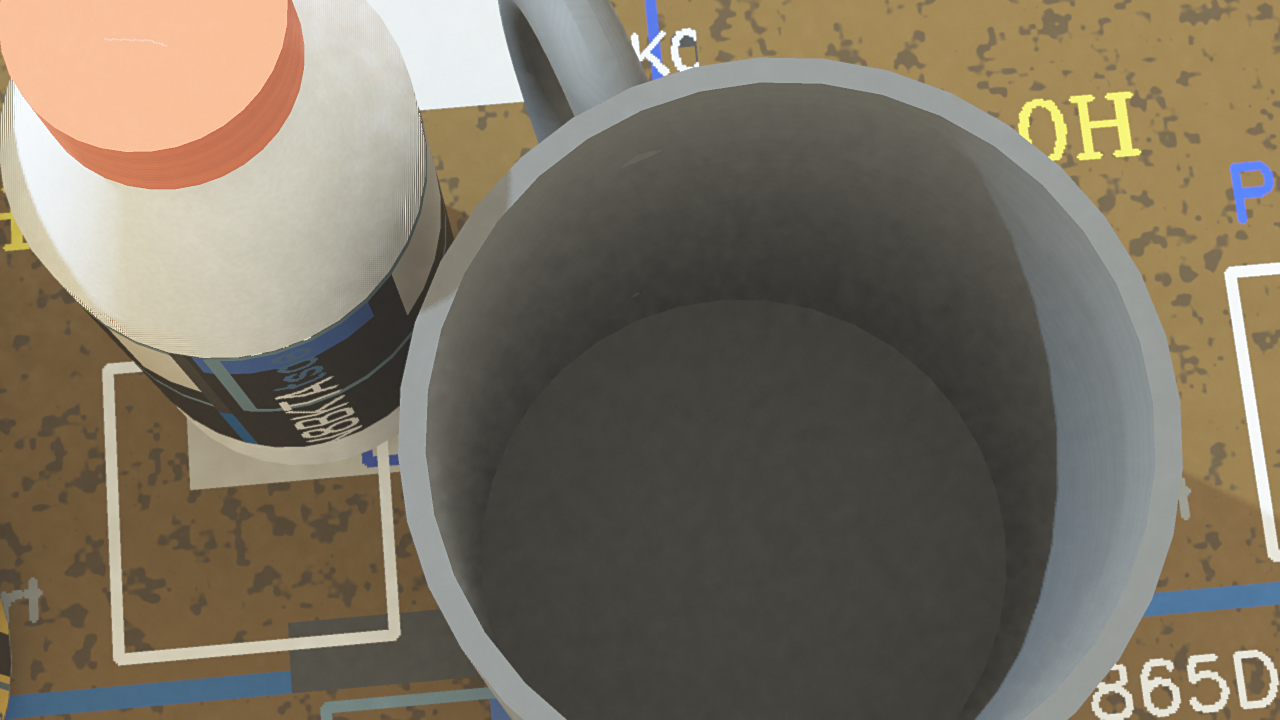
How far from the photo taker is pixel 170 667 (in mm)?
342

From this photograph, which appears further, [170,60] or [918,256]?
[918,256]

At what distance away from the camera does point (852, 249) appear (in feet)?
1.032

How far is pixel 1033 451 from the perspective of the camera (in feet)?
1.030

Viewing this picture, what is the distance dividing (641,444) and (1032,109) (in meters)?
0.084

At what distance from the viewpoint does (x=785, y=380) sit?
1.145 ft

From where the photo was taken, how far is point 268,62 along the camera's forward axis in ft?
0.766

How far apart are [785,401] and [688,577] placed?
0.102 feet

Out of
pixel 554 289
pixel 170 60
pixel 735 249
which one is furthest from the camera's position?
pixel 735 249

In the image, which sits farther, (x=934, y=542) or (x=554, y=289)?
(x=934, y=542)

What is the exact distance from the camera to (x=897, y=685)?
1.110 ft

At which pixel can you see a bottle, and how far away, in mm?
[232, 204], 250 mm

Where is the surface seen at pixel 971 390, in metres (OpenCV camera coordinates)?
(0.049, 0.005, 0.334)

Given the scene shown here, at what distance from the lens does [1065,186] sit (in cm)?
25.3

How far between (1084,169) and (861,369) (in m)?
0.050

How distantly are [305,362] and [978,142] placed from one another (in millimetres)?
91

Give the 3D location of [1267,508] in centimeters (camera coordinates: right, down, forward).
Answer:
(9.7, 2.3, 34.9)

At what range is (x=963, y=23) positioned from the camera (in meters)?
0.367
